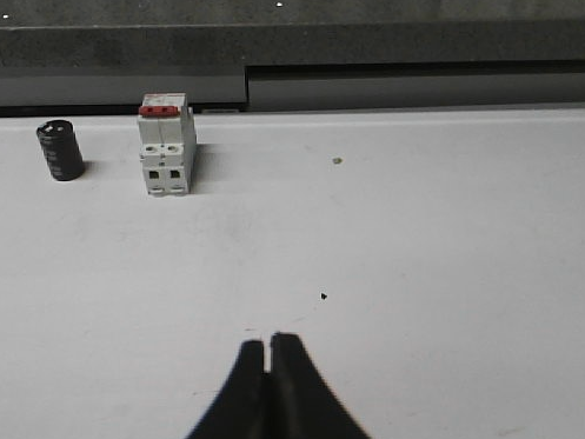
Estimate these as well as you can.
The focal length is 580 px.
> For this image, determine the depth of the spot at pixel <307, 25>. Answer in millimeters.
522 mm.
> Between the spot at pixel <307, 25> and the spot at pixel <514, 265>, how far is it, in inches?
10.7 in.
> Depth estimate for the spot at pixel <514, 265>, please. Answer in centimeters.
42.1 cm.
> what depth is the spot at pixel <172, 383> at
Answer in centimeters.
34.5 cm.
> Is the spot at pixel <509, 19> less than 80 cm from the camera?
Yes.
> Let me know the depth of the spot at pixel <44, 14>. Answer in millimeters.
543 mm.
